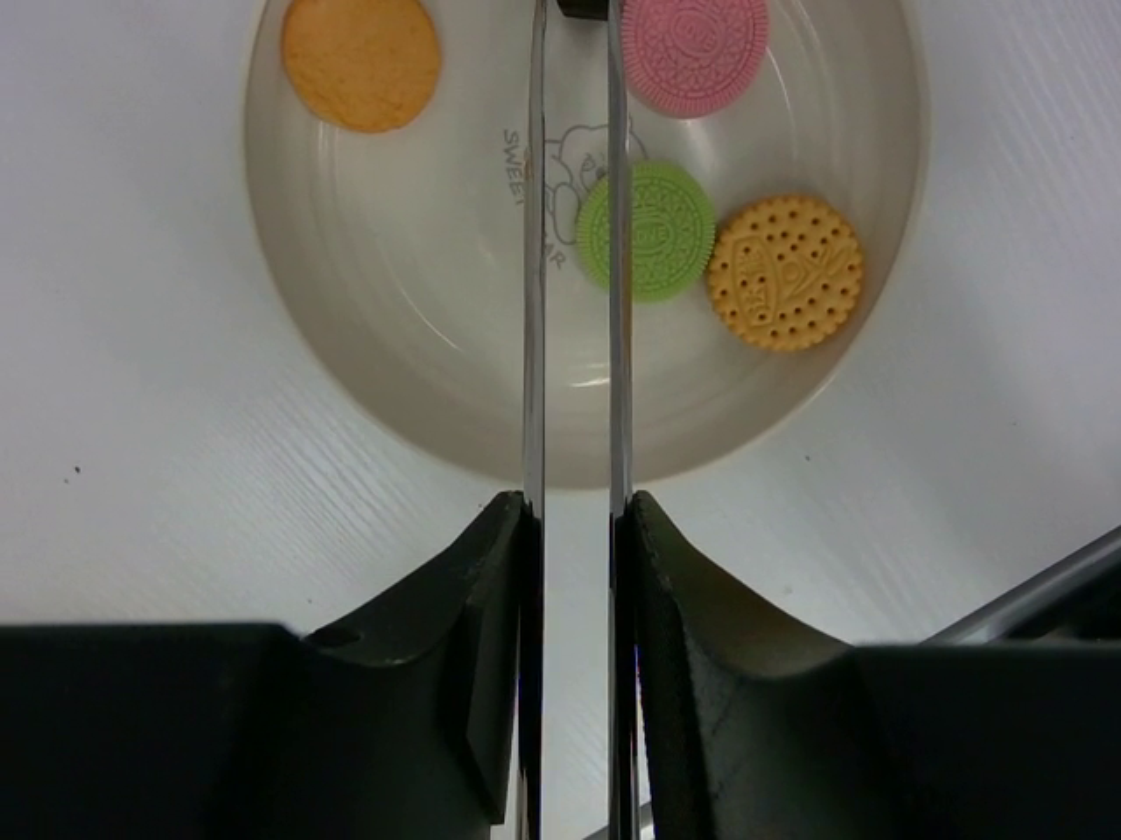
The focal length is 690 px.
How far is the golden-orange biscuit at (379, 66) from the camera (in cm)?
18.8
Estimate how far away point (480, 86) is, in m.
0.202
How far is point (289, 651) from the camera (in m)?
0.039
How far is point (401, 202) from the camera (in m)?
0.212
